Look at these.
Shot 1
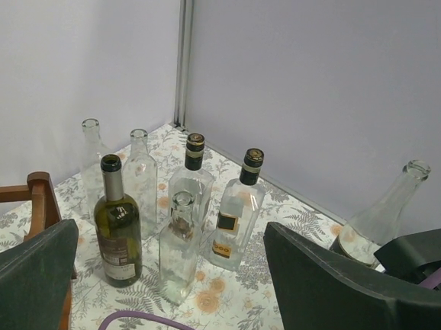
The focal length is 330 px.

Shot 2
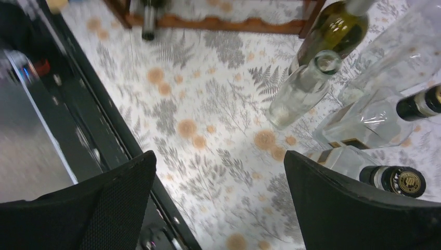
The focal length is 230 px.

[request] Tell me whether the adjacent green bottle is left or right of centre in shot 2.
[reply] right
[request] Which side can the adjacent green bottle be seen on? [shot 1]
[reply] left
